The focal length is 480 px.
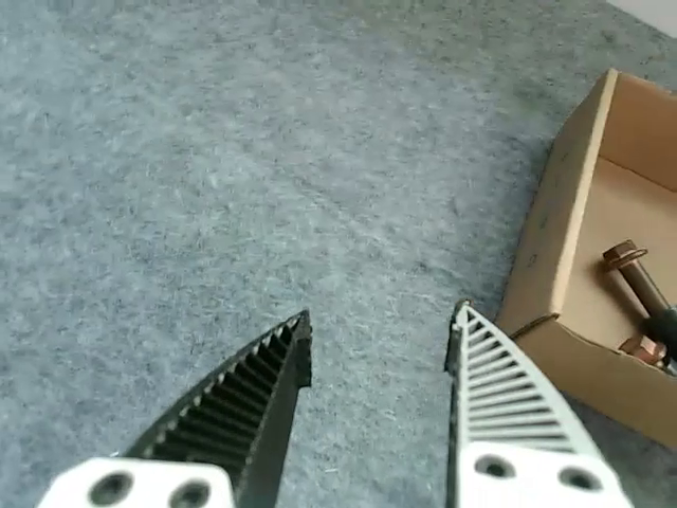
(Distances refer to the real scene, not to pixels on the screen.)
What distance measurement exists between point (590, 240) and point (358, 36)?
0.601ft

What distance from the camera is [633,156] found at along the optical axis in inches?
10.73

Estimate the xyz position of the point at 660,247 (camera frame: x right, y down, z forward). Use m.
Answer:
(0.172, -0.004, 0.256)

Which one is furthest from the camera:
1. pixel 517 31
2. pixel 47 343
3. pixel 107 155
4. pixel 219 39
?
pixel 517 31

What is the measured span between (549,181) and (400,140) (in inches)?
3.18

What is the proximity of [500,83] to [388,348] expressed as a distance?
0.193 m

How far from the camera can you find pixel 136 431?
178 millimetres

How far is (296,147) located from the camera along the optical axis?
25.2 cm

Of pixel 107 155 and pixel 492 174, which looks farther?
pixel 492 174

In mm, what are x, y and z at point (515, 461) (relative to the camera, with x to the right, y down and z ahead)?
(29, 34, 78)

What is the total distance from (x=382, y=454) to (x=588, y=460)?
119 millimetres

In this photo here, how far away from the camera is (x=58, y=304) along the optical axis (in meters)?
0.195

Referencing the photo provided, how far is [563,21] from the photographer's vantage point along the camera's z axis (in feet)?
1.117

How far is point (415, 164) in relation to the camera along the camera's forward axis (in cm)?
25.9

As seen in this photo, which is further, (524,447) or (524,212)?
(524,212)

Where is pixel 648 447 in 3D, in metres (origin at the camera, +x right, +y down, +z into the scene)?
(0.134, 0.083, 0.205)

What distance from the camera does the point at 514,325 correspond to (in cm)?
19.4

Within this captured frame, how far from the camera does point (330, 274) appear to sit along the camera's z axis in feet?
0.723

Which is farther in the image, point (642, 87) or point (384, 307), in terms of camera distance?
point (642, 87)

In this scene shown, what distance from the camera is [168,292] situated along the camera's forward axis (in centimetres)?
20.5

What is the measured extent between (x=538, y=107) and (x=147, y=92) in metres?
0.229

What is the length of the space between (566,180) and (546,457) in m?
0.170

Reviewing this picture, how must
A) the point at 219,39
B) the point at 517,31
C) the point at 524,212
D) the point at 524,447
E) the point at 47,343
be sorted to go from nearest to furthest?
the point at 524,447, the point at 47,343, the point at 524,212, the point at 219,39, the point at 517,31
